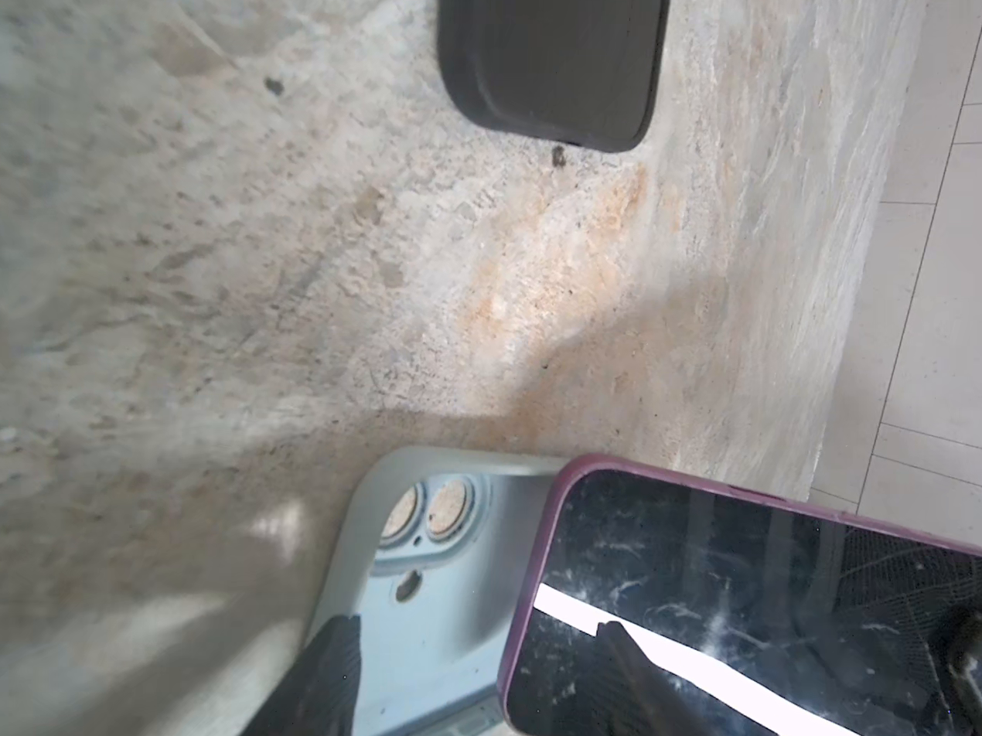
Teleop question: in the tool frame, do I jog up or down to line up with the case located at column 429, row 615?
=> down
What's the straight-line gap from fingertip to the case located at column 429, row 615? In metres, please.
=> 0.039 meters
